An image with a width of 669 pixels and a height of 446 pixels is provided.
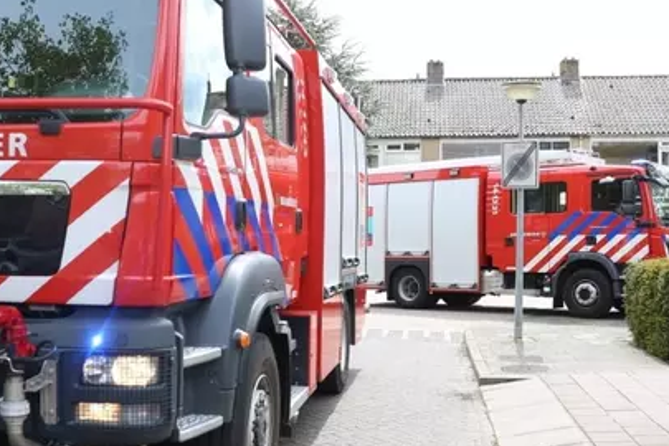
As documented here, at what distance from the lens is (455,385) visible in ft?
30.3

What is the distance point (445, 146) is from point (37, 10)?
37.7m

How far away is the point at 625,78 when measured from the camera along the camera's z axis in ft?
143

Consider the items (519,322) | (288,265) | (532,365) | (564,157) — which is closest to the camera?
(288,265)

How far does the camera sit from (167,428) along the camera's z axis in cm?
342

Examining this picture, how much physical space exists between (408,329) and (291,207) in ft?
30.5

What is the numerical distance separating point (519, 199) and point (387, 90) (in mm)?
33170

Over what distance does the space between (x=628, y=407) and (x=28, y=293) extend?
5.23m

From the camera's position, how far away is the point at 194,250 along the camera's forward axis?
12.6 feet

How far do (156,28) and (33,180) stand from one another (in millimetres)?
806

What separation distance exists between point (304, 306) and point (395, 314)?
38.6 feet

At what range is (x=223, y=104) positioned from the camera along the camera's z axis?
13.9 feet

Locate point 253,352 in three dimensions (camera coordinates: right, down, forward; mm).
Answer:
(-403, 644, 4422)

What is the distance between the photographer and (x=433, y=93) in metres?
44.3

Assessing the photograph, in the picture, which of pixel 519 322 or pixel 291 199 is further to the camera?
pixel 519 322

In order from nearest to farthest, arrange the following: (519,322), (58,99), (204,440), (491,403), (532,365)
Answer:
(58,99) < (204,440) < (491,403) < (532,365) < (519,322)

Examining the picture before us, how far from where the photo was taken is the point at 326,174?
6.68m

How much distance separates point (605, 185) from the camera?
54.9 feet

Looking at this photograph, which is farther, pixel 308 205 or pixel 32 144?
pixel 308 205

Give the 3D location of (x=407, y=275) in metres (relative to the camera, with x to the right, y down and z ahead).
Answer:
(1.54, 1.11, 19.07)

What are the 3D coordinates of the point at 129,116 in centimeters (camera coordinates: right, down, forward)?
(-81, -42, 351)

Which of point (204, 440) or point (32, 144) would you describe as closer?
point (32, 144)

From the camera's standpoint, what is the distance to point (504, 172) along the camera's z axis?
1177cm
